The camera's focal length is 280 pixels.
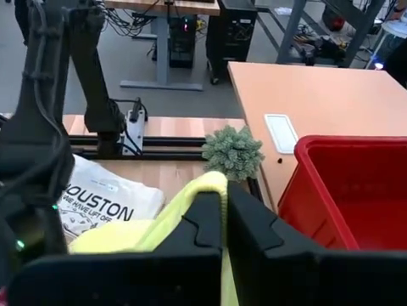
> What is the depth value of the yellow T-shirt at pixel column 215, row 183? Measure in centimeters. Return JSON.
{"result_cm": 10.1}
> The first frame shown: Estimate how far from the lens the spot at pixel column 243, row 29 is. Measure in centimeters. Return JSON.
{"result_cm": 211.2}
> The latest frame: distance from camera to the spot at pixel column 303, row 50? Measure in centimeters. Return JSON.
{"result_cm": 236.7}
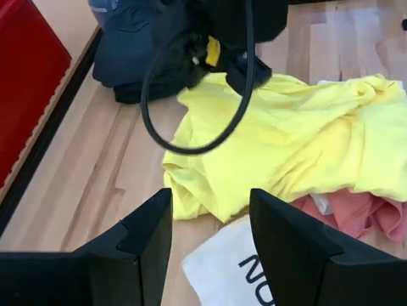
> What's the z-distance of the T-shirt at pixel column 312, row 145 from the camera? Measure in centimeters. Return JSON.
{"result_cm": 40.0}
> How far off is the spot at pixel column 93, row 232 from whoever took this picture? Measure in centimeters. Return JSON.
{"result_cm": 46.3}
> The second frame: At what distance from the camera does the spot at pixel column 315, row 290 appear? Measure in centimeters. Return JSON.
{"result_cm": 6.5}
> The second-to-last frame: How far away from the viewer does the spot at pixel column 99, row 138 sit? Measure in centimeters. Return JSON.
{"result_cm": 68.9}
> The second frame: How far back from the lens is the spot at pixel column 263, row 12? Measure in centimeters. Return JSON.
{"result_cm": 23.5}
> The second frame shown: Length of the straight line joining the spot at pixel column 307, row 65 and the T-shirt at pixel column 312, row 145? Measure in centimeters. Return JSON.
{"result_cm": 25.4}
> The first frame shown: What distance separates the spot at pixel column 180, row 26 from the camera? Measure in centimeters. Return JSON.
{"result_cm": 234.6}
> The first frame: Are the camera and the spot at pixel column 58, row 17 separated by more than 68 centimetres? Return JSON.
{"result": false}
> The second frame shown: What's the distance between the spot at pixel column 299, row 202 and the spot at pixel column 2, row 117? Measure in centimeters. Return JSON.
{"result_cm": 58.6}
